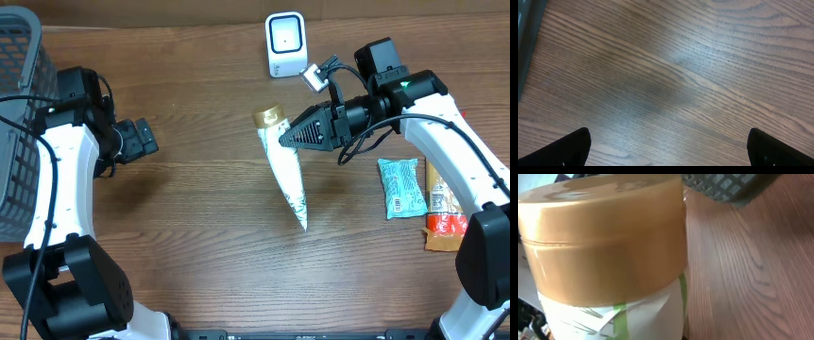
- Please tell me the depth of the tube at pixel (x=609, y=326) as seen from the camera. Report lengths in millimeters. Reply in plain English.
- The distance from the camera to the tube at pixel (x=609, y=326) is 66 millimetres.
- Please tell me the depth of the gold cap at pixel (x=601, y=224) as seen from the camera. Report lengths in millimeters. Reply in plain English.
- The distance from the camera to the gold cap at pixel (x=601, y=224) is 57 millimetres.
- Please tell me the depth of the spot at (x=721, y=221) as seen from the camera. Report lengths in millimeters. Reply in plain English.
- The distance from the camera to the spot at (x=721, y=221) is 662 millimetres.
- Please tell me the depth of the spot at (x=783, y=305) as seen from the camera. Report lengths in millimeters. Reply in plain English.
- The distance from the camera to the spot at (x=783, y=305) is 412 millimetres.
- Please tell me the depth of the spot at (x=754, y=283) as seen from the camera. Report lengths in millimeters. Reply in plain English.
- The distance from the camera to the spot at (x=754, y=283) is 477 millimetres.
